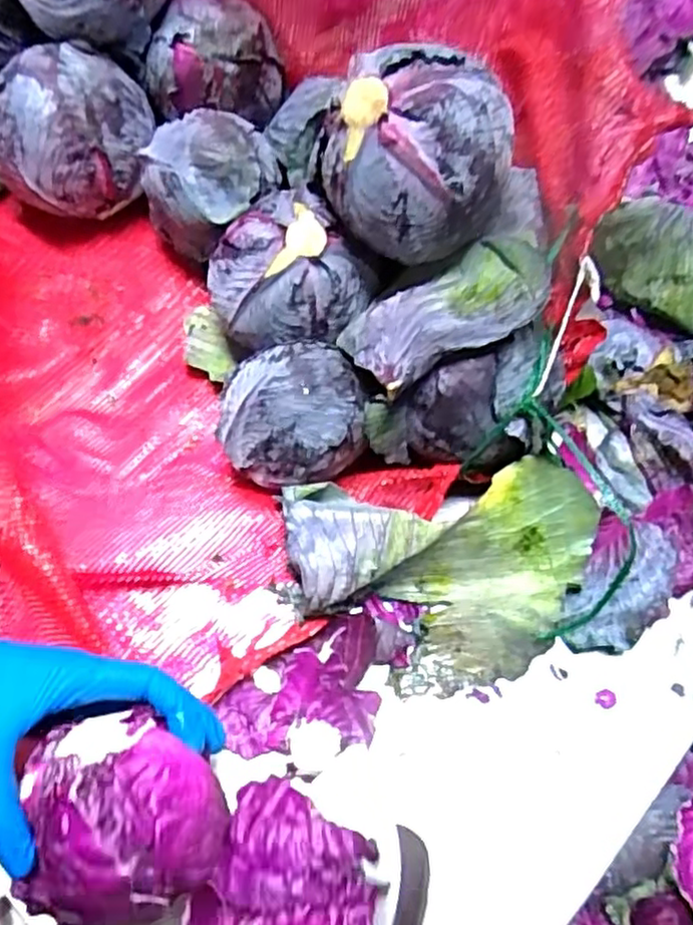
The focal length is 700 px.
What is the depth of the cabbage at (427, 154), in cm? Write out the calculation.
Edges: (416, 43), (416, 265)
Real size: about 15.6 cm
Size in the image = 265 - 43 = 222 px
Depth = focal length * real size / size in the image = 700 * 15.6 / 222 = 49.2 cm
